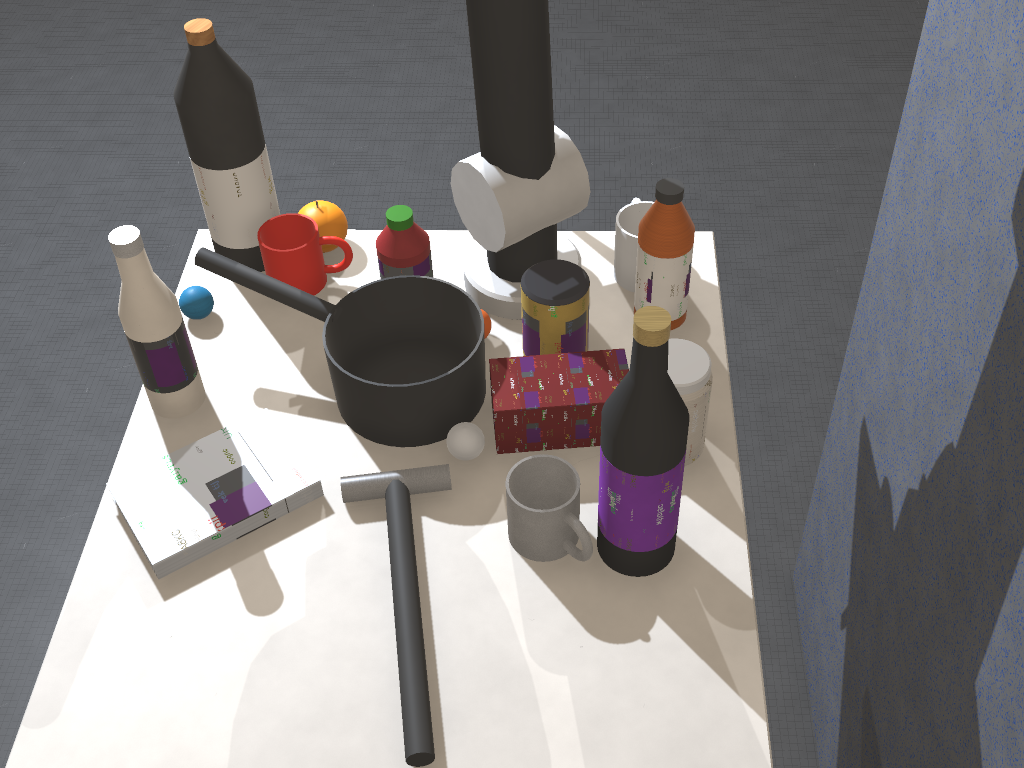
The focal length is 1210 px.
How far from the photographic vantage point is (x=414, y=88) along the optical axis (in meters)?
3.138

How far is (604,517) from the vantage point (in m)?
1.118

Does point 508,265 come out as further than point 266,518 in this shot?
Yes

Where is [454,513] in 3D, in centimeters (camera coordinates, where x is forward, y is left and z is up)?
(121.2, 5.8, -13.0)

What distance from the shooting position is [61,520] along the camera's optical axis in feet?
7.148

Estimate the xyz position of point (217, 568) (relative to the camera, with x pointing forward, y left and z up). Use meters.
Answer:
(1.174, 0.287, -0.180)

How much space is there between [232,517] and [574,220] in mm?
1681

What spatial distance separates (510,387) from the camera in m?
1.240

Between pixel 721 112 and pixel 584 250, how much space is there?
166.9 centimetres

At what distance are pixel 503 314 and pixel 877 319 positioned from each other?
0.471 metres

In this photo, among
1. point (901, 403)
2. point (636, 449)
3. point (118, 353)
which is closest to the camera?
point (636, 449)

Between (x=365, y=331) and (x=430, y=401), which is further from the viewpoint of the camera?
(x=365, y=331)

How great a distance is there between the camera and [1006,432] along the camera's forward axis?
1041 millimetres

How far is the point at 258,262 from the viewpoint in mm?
1471

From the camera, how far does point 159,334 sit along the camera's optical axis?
122.9 centimetres

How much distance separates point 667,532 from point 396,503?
269 mm

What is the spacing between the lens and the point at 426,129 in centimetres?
300.6
